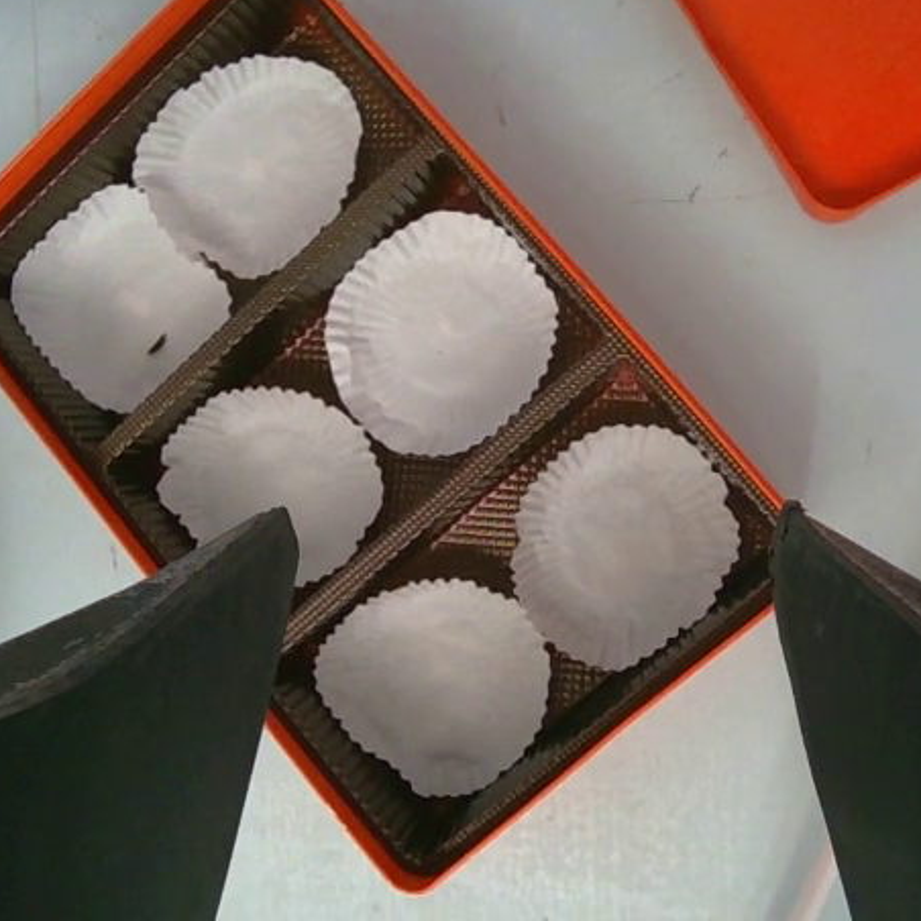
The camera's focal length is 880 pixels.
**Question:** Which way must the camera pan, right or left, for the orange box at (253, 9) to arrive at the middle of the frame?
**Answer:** left

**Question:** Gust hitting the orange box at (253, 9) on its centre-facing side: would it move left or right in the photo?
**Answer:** left

